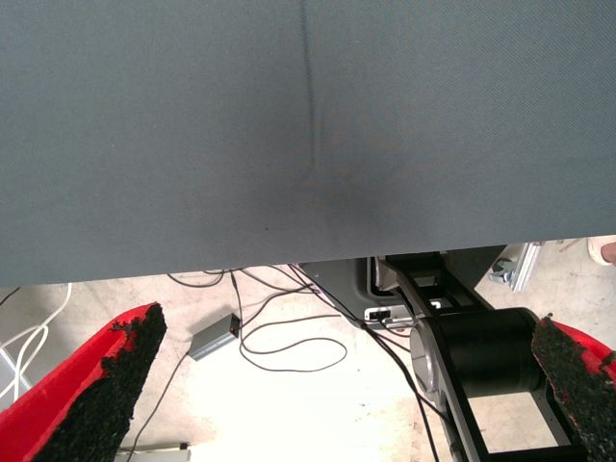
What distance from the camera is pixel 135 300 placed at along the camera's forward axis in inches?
53.22

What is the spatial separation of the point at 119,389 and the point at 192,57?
0.176 m

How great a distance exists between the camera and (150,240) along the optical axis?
0.251 m

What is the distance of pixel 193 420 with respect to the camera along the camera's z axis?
5.626 ft

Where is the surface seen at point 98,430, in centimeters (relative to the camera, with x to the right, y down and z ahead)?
(-4.0, 3.6, 6.9)

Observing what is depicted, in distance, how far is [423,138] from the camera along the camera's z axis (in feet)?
0.747

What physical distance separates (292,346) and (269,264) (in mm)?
1302

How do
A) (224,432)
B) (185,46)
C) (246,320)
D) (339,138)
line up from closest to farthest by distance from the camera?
(185,46) → (339,138) → (246,320) → (224,432)

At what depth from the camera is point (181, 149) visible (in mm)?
221

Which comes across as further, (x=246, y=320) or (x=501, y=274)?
(x=246, y=320)

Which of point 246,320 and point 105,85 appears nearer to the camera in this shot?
point 105,85

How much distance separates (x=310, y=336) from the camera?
1.474 metres

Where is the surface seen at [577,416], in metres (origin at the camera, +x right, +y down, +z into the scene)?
(0.056, 0.038, 0.079)

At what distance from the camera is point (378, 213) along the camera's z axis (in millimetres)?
252

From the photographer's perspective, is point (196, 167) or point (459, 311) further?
point (459, 311)

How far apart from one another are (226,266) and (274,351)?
1324 mm

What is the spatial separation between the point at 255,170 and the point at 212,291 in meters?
1.195

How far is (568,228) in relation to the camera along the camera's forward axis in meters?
0.268

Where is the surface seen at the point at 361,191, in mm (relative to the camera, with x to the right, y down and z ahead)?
(30, -29, 243)

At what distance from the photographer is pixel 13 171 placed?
22.2 centimetres

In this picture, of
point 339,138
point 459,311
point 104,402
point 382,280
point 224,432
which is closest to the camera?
point 104,402

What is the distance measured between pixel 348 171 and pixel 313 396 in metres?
1.605

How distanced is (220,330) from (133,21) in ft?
4.362
